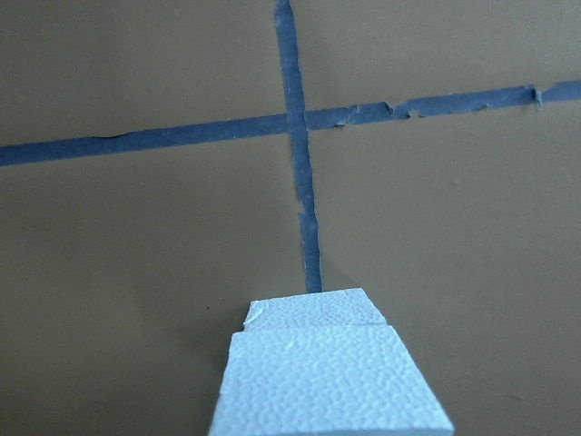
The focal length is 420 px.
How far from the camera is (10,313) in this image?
0.22m

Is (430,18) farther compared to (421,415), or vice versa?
(430,18)

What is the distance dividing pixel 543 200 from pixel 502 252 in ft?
0.12

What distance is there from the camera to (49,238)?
0.22 m

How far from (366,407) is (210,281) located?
5.07 inches

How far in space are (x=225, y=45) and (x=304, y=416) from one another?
178 mm

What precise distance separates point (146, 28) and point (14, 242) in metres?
0.13

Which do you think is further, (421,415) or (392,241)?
(392,241)

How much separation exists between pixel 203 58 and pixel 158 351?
0.513 ft

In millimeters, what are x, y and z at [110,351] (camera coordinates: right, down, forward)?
(-97, 71, 227)

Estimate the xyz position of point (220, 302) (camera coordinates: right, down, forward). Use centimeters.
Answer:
(-3.8, 4.4, 22.7)

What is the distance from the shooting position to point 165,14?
8.37 inches

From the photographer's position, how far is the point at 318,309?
0.20 metres

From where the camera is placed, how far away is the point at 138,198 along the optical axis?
0.22m

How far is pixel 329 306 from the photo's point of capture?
0.655 ft

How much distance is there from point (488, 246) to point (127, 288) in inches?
7.69

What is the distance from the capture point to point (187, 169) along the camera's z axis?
0.22 meters

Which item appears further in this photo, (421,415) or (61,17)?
(61,17)

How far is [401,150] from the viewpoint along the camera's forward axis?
0.730ft

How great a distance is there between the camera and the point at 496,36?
219 millimetres

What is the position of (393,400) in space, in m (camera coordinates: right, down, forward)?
(0.028, 0.050, 0.117)
